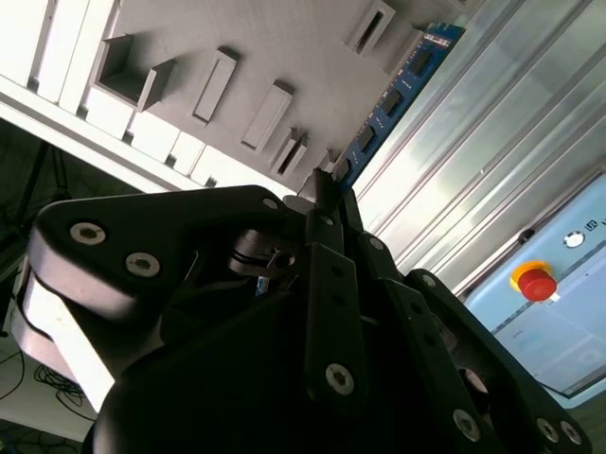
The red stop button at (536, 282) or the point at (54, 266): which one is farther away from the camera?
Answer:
The red stop button at (536, 282) lies farther out.
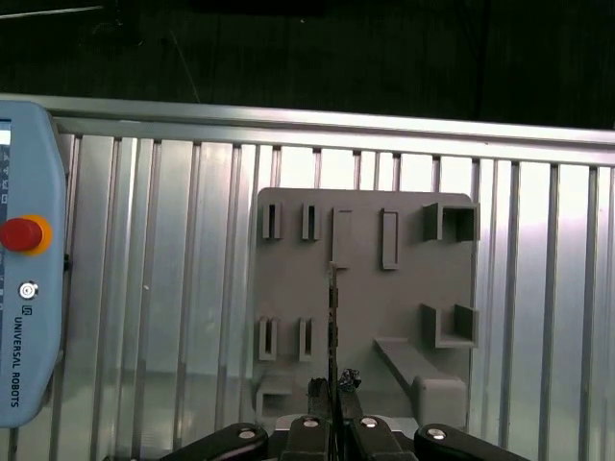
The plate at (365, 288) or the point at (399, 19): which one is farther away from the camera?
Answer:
The point at (399, 19) lies farther out.
